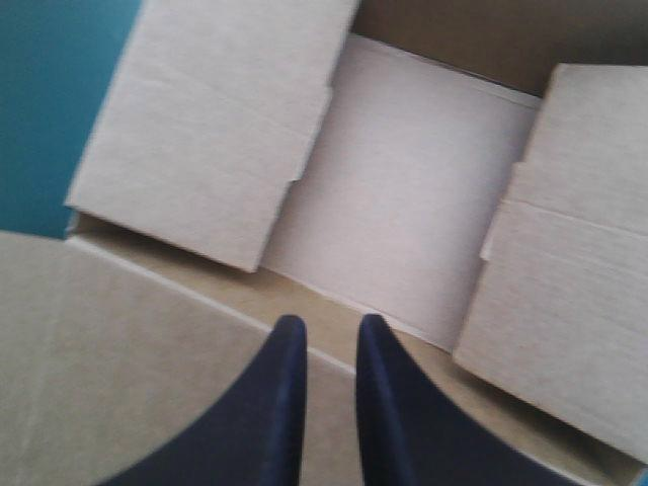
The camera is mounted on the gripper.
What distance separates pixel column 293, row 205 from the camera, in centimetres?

Approximately 33.7 centimeters.

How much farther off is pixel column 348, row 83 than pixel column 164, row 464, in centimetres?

Approximately 28.4 centimeters.

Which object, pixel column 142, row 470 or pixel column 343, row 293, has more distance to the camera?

Pixel column 343, row 293.

